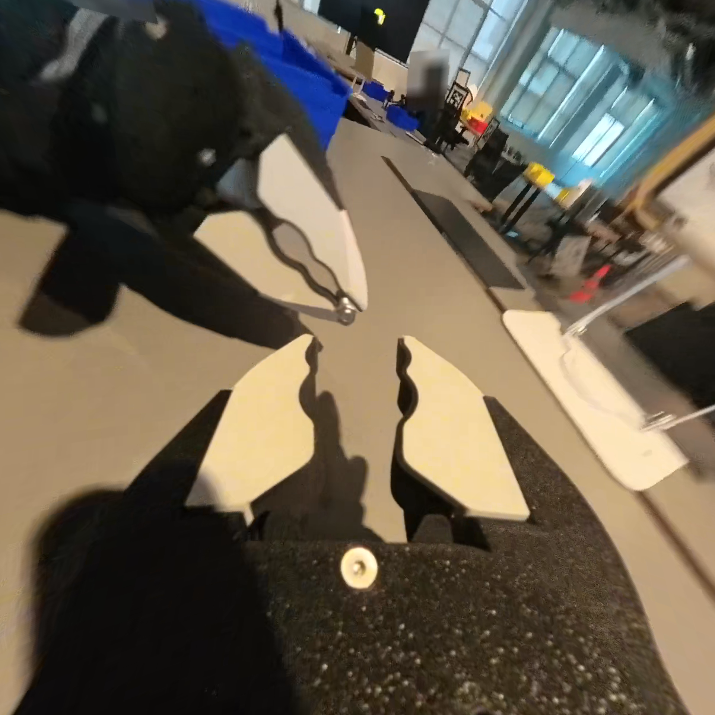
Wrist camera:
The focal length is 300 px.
Prompt: Is the point at 618,283 in front of the point at 682,177, as seen from the camera? Reply YES or NO.
Response: NO

Prompt: Of the point at 639,563 and the point at 235,471, which is a longer way from the camera?
Response: the point at 639,563

Prompt: How much is the distance from the point at 358,56 to the point at 468,476?
Response: approximately 415.3 centimetres

Prompt: In terms of distance from the camera, does the point at 468,476 exceed the point at 358,56? Reply YES or NO.
Response: NO

Prompt: Could you tell me how far apart the point at 682,177 and the point at 549,460 really are?
Response: approximately 45.3 centimetres

Prompt: how far away is the point at 549,460 from the camera in this shot
Response: approximately 7.1 centimetres

